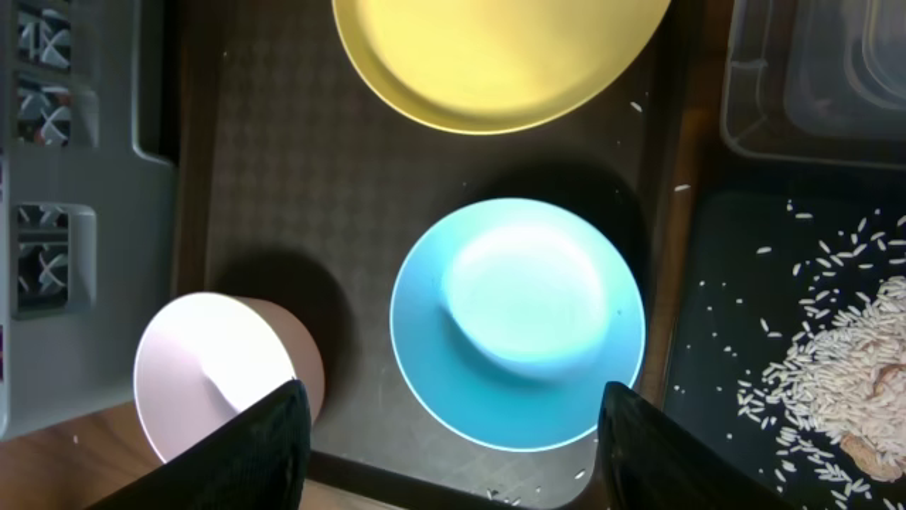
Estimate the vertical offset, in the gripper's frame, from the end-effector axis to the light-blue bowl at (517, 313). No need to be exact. 68 millimeters down
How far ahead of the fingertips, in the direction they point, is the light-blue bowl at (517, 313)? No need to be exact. 150 millimeters
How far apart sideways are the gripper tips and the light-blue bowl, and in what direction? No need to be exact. 38 millimeters right
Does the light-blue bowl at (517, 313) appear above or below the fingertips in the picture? above
